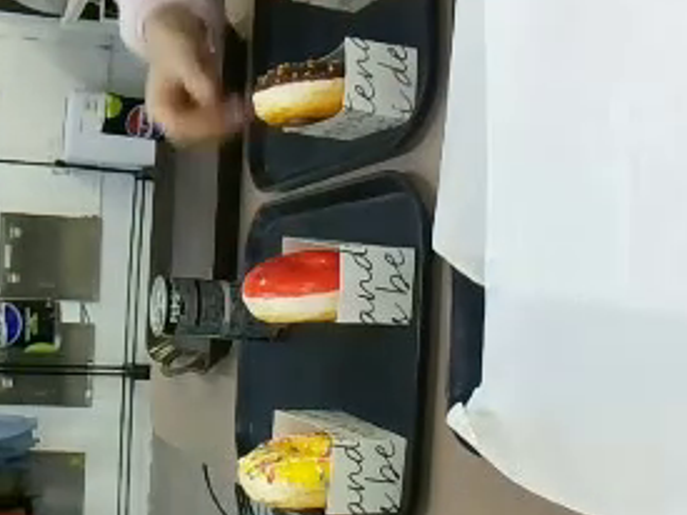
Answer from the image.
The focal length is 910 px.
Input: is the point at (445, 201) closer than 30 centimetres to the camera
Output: nope
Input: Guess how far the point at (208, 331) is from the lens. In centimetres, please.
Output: 96.5
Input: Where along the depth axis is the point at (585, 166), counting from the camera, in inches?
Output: 17.4
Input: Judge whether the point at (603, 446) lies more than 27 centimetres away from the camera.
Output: yep
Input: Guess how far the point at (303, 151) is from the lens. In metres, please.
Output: 0.784
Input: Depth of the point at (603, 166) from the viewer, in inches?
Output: 17.0
